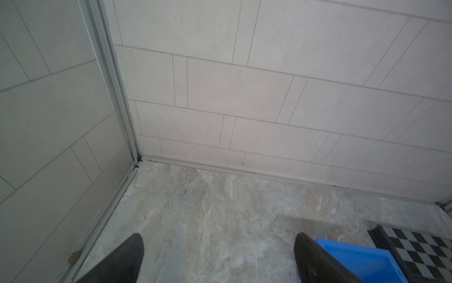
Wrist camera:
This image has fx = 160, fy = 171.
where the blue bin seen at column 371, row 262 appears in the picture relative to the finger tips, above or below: Below.
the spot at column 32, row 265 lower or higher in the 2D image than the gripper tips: Lower.
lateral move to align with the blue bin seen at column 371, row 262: 31.8 cm right.
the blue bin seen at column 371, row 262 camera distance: 33.7 cm.
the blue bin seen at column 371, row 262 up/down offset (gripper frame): 27.6 cm down.
